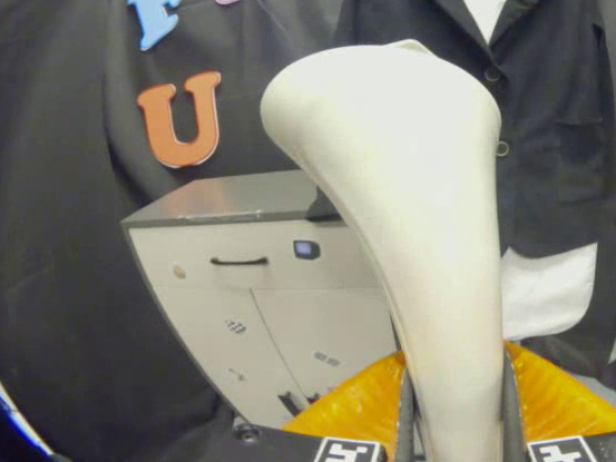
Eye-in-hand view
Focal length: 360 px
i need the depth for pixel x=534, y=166 39 cm
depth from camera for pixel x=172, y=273 65 cm
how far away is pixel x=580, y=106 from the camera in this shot 36 cm
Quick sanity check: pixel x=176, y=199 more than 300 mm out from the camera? Yep
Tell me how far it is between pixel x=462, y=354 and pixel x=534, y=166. 41 cm
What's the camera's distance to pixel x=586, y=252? 41 cm
